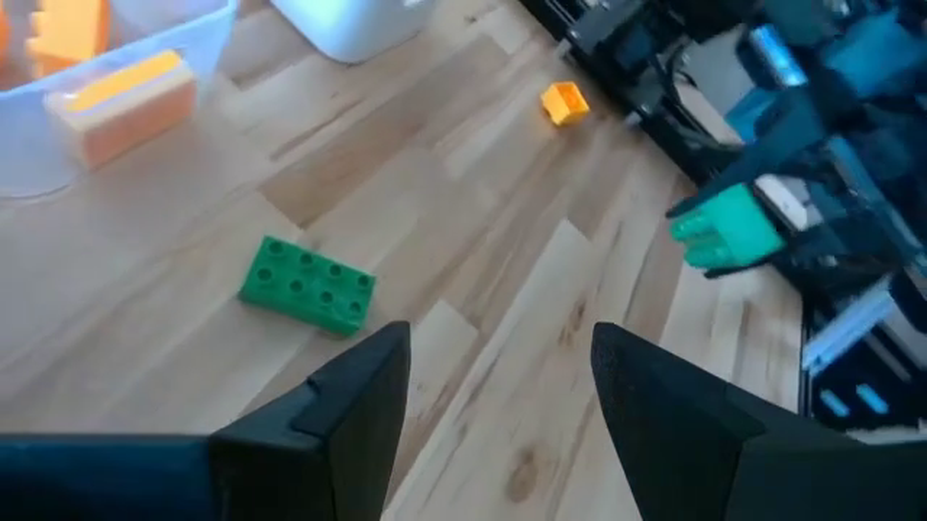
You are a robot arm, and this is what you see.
Along the gripper's pointing direction, how far is the fingertip plane from the green block near x=300, y=284?
Answer:
131mm.
How does the arm need to move the fingertips, in the gripper frame, to reach the orange block near x=68, y=42?
Answer:
199mm to the left, 79mm up, 145mm forward.
Give me the side offset to the green block near x=300, y=284, measured from the fingertips.
Answer:
98mm to the left.
